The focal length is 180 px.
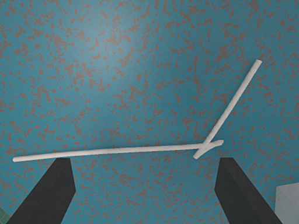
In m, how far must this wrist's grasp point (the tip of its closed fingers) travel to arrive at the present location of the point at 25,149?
0.10

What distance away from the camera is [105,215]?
0.546 ft

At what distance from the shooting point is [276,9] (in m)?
0.11

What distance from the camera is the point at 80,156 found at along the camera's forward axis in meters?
0.14

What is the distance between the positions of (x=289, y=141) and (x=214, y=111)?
70mm

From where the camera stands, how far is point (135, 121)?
0.442ft

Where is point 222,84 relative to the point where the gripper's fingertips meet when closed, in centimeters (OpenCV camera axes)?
(5.4, -5.4, 2.8)

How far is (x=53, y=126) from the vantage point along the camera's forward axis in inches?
5.31

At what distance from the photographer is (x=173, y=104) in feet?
0.43

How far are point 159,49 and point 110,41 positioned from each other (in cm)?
3.2

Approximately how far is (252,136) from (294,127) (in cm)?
3.2

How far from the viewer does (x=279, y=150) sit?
14.7 cm

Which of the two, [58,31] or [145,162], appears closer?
[58,31]

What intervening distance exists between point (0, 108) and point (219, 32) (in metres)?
0.16

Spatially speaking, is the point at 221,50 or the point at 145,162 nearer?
the point at 221,50

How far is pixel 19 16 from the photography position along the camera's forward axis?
10.9 cm

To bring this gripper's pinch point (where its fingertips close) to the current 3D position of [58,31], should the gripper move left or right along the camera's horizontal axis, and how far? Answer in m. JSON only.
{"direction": "left", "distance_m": 0.056}

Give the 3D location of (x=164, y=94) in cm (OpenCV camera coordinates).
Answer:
(1.1, -1.2, 12.9)

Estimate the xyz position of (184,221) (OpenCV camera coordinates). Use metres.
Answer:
(0.033, 0.105, 0.171)

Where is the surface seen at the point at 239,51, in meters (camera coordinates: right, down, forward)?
(0.061, -0.040, 0.120)

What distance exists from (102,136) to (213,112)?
0.09m

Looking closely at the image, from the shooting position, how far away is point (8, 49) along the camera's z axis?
116 mm

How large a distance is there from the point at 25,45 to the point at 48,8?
2.8cm
